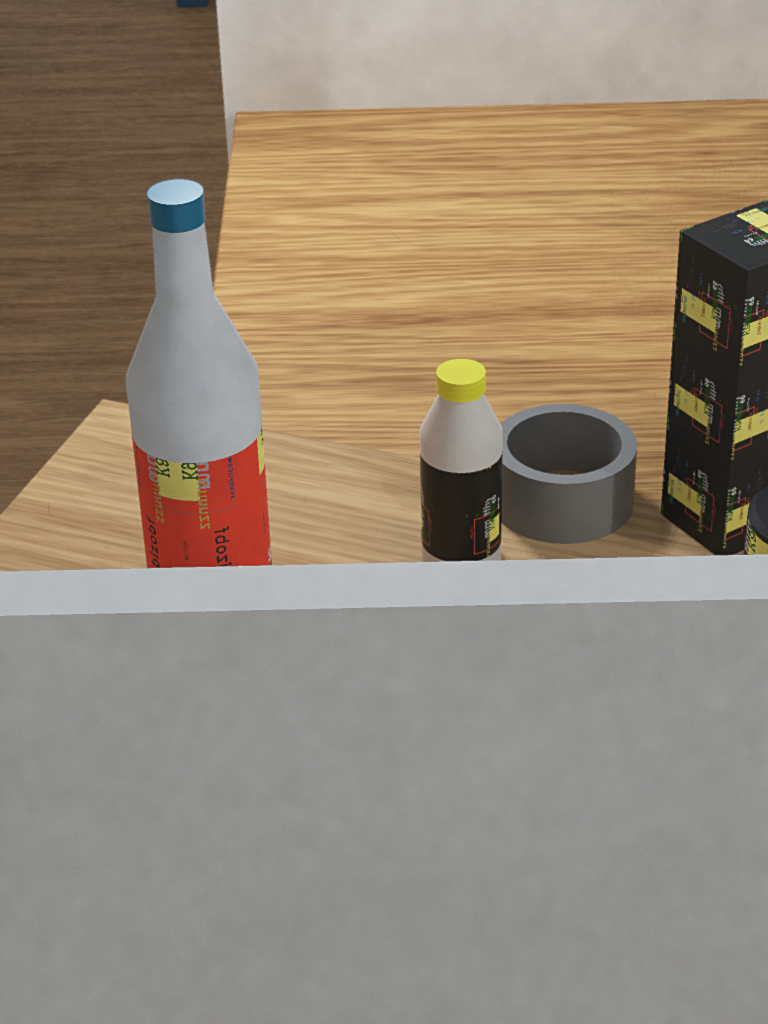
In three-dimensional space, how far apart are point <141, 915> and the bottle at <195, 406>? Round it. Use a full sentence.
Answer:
The distance from point <141, 915> to the bottle at <195, 406> is 2 ft.
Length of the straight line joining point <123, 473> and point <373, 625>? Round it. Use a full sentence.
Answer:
In the real scene, point <123, 473> and point <373, 625> are separated by 3 ft, point to point.
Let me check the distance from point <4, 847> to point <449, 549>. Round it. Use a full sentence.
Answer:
The estimated distance from point <449, 549> to point <4, 847> is 2 ft.
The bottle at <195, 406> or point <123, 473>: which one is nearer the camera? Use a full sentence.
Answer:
Of the bottle at <195, 406> and point <123, 473>, the camera is closer to the bottle at <195, 406>.
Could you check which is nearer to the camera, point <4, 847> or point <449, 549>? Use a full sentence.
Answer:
In the comparison between point <4, 847> and point <449, 549>, the closer to the camera is point <4, 847>.
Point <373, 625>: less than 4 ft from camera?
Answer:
Yes
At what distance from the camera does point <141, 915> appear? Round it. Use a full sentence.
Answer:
In this image, the depth of point <141, 915> is roughly 2 ft.
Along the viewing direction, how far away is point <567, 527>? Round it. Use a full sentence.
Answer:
The scene depth at point <567, 527> is 4 ft.
